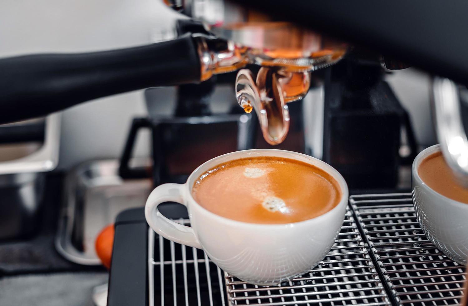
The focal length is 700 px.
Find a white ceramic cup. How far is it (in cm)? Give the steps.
Pixel: (245, 237)
Opposite edges: (146, 215), (334, 240)
Size in the image = √((334 - 146)² + (240 - 215)²) = 190 px
Actual size ≈ 10.9 cm
Distance from the camera = focal length × actual size / size in the image = 700 × 10.9 / 190 = 40.2 cm
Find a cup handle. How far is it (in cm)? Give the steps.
Pixel: (164, 222)
Opposite edges: (155, 187), (185, 245)
Size in the image = √((185 - 155)² + (245 - 187)²) = 65 px
Actual size ≈ 4.0 cm
Distance from the camera = focal length × actual size / size in the image = 700 × 4.0 / 65 = 43.1 cm
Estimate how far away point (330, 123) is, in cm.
49.0
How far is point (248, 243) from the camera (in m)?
0.387
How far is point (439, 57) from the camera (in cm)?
33.0
